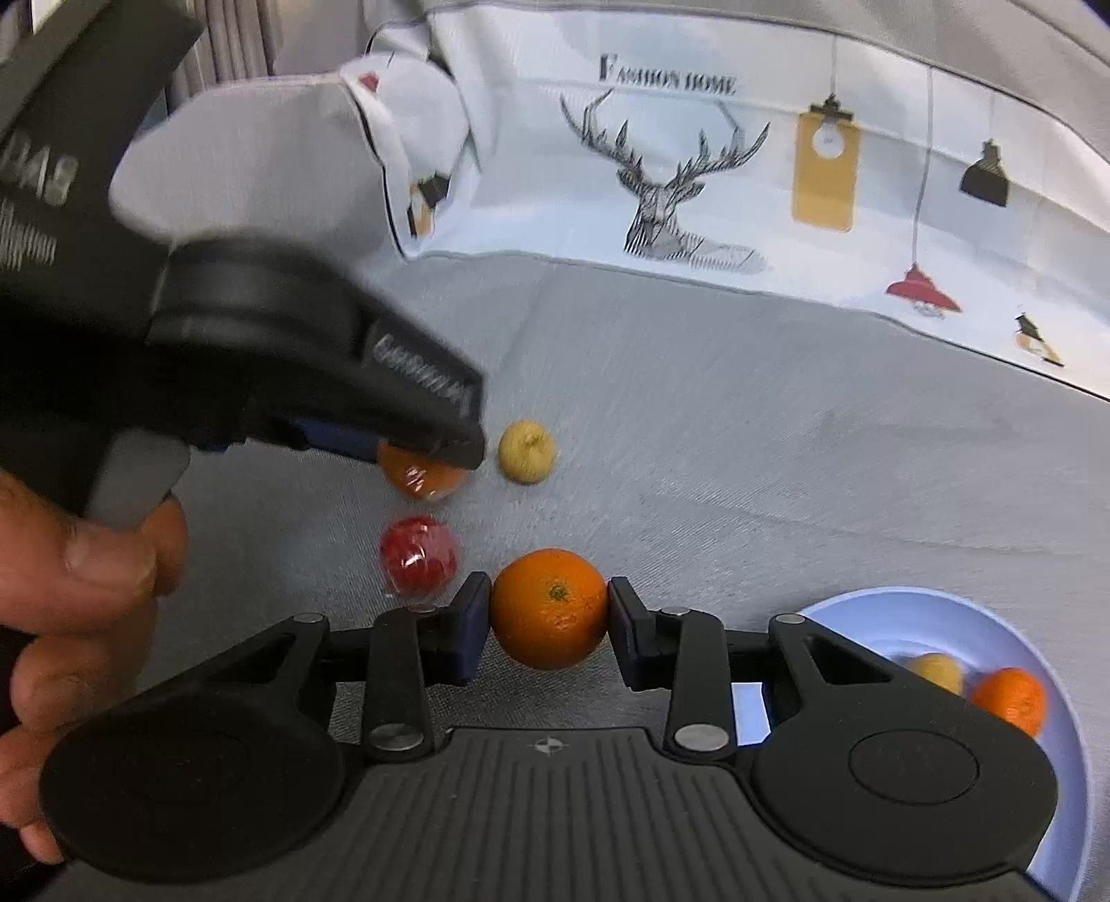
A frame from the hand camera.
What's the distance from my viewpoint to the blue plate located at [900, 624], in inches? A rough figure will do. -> around 7 in
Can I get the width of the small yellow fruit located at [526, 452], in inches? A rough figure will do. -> around 1 in
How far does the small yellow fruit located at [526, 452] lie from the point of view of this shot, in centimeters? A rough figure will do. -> around 23 cm
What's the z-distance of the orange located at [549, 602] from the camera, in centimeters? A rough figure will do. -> around 13 cm
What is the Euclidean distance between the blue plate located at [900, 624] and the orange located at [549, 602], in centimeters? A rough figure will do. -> around 15 cm
